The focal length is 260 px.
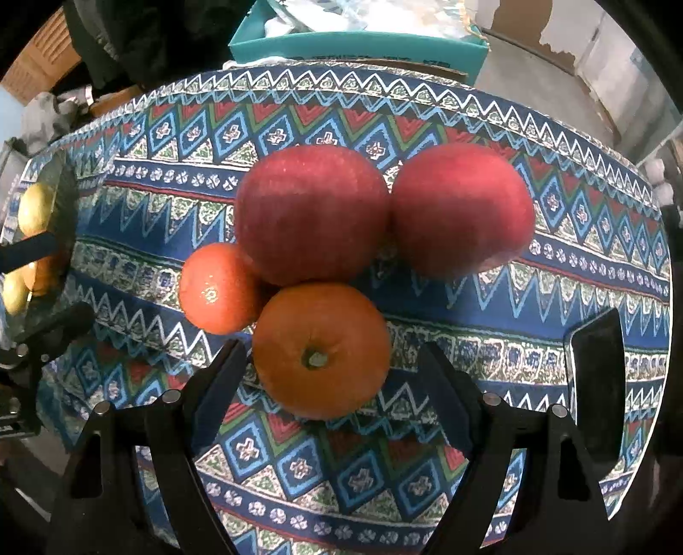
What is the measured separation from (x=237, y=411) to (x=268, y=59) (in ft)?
1.272

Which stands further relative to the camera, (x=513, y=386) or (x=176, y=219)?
(x=176, y=219)

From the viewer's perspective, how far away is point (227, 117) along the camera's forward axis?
16.7cm

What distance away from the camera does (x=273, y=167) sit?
0.095 meters

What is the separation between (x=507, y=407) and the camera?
64 millimetres

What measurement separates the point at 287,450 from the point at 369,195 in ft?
0.466

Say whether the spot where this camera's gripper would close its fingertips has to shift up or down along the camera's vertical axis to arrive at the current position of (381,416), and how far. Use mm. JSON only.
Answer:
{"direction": "down", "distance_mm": 43}

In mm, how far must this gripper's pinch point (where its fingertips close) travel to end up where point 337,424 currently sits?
47

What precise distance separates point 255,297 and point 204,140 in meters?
0.139

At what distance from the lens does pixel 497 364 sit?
0.431 feet

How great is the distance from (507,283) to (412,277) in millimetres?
66

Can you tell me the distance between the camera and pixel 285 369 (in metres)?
0.094

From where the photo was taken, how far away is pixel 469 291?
5.65 inches

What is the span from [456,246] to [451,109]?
121 mm

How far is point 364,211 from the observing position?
0.319 feet

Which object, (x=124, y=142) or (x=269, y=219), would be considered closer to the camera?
(x=269, y=219)

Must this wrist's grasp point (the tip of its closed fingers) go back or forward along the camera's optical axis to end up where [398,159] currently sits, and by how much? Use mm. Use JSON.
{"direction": "forward", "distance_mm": 28}

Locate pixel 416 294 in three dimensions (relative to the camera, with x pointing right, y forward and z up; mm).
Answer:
(50, 146, -11)

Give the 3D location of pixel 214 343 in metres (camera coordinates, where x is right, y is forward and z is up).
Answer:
(-0.070, 0.146, -0.041)

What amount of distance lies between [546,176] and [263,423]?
0.262 meters

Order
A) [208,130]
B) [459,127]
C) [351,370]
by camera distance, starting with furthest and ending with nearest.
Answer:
[208,130] → [459,127] → [351,370]

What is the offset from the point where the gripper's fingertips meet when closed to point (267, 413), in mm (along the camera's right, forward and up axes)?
(-37, 7, -43)

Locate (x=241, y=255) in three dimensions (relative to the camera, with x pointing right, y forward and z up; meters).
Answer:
(-0.040, 0.113, 0.009)

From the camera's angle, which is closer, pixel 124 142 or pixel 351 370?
pixel 351 370

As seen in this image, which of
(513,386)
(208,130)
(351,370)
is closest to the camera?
(351,370)

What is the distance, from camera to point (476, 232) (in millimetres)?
90

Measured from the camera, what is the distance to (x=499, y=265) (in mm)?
106
